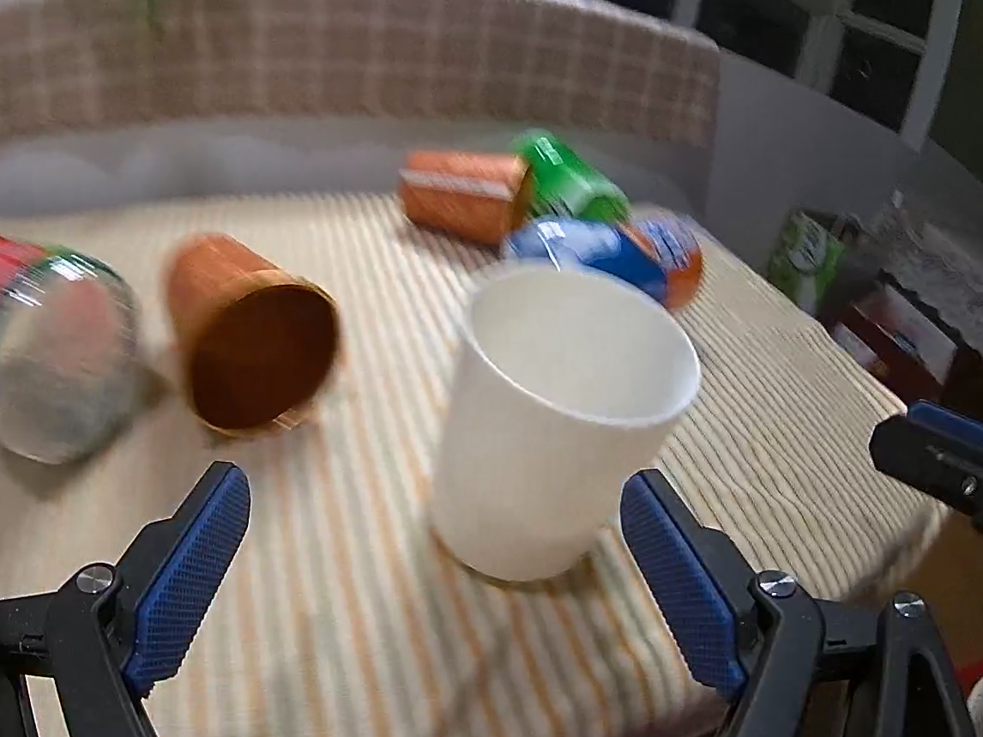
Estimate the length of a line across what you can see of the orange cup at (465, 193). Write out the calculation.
Real span ≈ 6.1 cm
Edge pixels: (463, 238), (468, 153)
Span in the image = √((468 - 463)² + (238 - 153)²) = 85 px
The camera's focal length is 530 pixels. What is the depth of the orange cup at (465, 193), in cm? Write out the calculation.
Depth = focal length × real span / span in the image = 530 × 6.1 / 85 = 38.0 cm
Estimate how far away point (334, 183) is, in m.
0.462
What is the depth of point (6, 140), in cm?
32.5
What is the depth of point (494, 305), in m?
0.166
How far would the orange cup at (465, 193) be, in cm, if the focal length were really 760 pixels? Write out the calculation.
Depth = focal length × real span / span in the image = 760 × 6.1 / 85 = 54.5 cm
